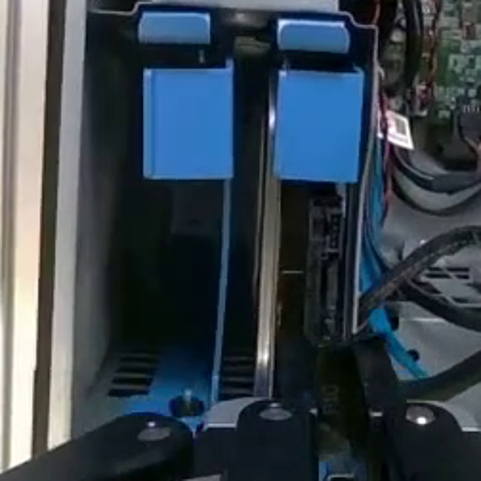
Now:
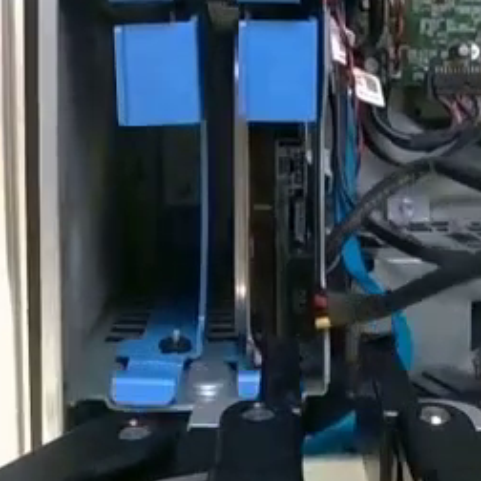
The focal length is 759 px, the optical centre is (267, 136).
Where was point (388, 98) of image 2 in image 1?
[413, 137]
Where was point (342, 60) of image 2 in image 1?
[377, 104]
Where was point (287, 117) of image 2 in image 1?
[326, 177]
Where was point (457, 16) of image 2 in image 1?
out of view
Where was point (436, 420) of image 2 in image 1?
on the gripper
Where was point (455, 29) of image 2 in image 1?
out of view
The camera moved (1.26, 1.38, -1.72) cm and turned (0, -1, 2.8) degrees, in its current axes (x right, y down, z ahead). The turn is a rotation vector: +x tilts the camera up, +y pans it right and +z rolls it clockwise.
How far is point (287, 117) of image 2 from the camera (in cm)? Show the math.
Match in image 1: (326, 177)
Lens distortion: small
Without the rotation = (326, 177) rotated by (0, 1, -2.8) degrees = (341, 174)
Shift in y = 174 - 117 = 57 px
Pixels from centre = 174 - 136 = 38 px
Depth = (focal length * move down - pixels from centre * move ahead) / shift = (759 * 1.38 - 38 * (-1.72)) / 57 = (1047.42 - (-65.36)) / 57 = 1112.78 / 57 = 19.5 cm
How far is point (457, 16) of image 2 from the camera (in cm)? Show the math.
Match in image 1: out of view, so can't triangulate
Depth ≈ 33.7 cm
